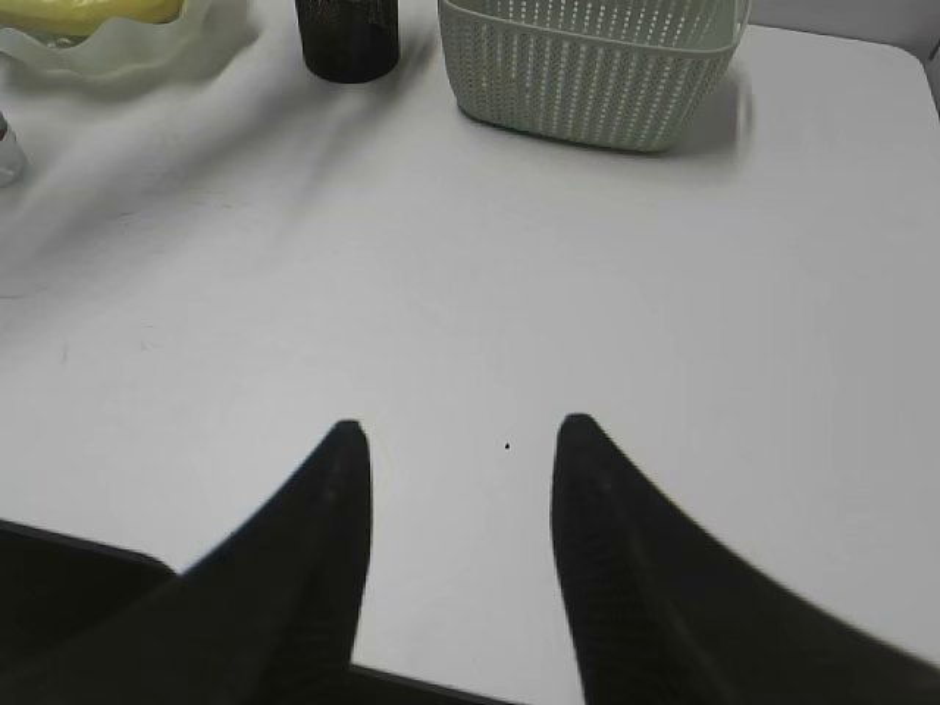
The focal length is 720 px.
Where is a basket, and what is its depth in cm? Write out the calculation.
Pixel: (614, 74)
Edge pixels: (448, 75), (721, 75)
Apparent span = 721 - 448 = 273 px
Actual span ≈ 18.0 cm
Distance = focal length · actual span / apparent span = 720 · 18.0 / 273 = 47.5 cm
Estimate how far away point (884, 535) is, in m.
0.34
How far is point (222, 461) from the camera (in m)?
0.36
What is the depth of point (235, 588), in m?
0.07
